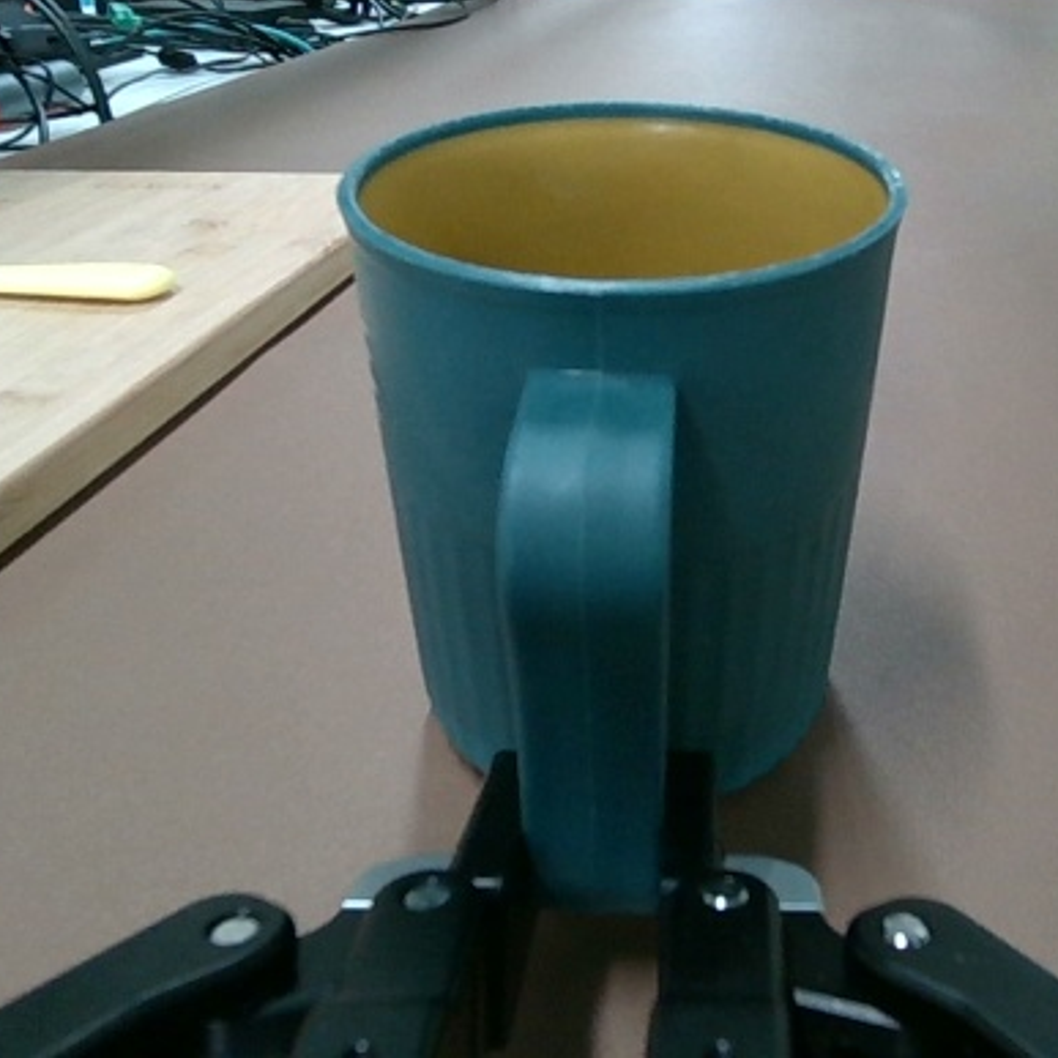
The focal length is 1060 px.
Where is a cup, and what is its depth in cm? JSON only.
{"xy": [624, 299], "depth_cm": 11.7}
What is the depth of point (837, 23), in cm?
106.2
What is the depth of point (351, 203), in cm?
13.7
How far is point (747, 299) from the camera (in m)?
0.121
